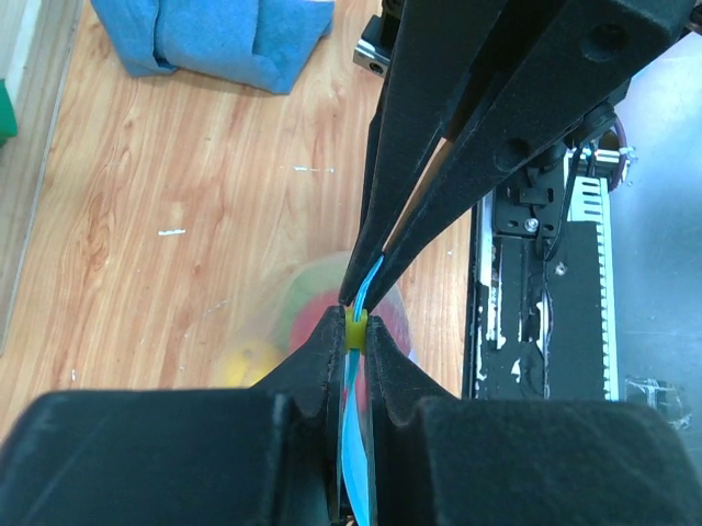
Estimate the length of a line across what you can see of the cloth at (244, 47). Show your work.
Physical span ≈ 20.4 cm
Edge pixels: (115, 47), (314, 47)
Span in pixels = 314 − 115 = 199 px
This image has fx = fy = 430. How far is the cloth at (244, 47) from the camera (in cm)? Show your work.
Depth = focal length × physical span ÷ span in pixels = 430 × 20.4 ÷ 199 = 44.1 cm
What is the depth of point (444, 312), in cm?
40.4
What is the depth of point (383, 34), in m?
0.15
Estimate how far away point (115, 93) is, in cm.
46.2
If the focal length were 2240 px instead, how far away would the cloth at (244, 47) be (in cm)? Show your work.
Depth = focal length × physical span ÷ span in pixels = 2240 × 20.4 ÷ 199 = 229.6 cm
